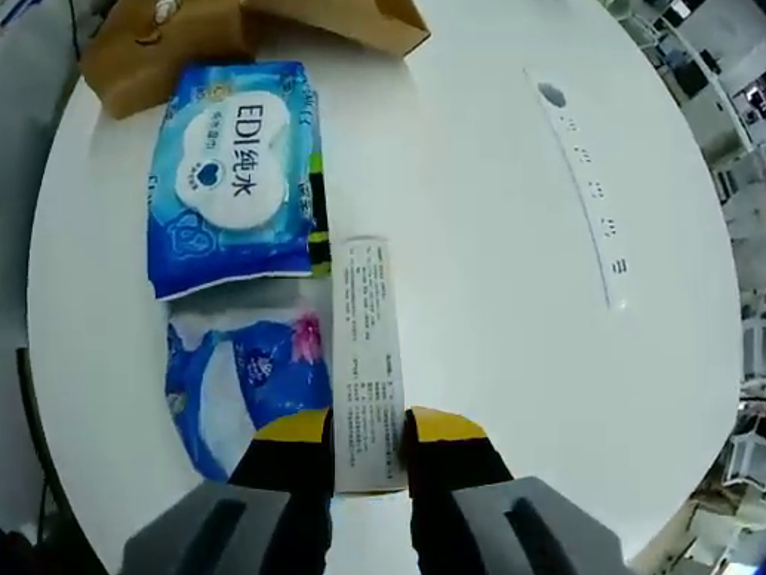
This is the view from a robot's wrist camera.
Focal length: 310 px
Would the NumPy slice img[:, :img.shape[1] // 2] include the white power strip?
no

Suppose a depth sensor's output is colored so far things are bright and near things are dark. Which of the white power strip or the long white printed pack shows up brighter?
the white power strip

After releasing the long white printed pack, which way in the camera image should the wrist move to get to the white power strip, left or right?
right

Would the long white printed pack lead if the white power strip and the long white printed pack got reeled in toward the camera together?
yes

